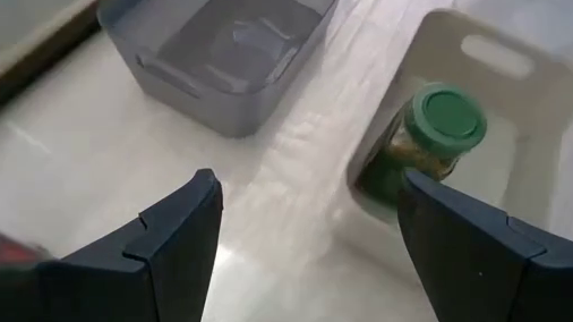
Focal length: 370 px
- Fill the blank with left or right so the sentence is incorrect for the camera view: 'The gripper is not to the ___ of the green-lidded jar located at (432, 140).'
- left
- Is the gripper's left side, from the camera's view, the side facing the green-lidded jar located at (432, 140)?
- no
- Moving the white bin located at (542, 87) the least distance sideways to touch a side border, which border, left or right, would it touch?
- right
